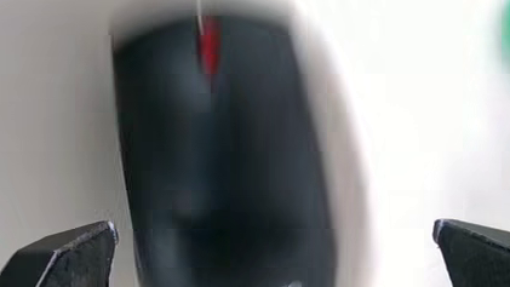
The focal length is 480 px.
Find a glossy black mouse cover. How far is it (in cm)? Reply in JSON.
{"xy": [234, 234], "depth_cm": 12.9}
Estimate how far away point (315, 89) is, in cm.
17.0
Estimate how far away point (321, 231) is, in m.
0.139
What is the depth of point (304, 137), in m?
0.145
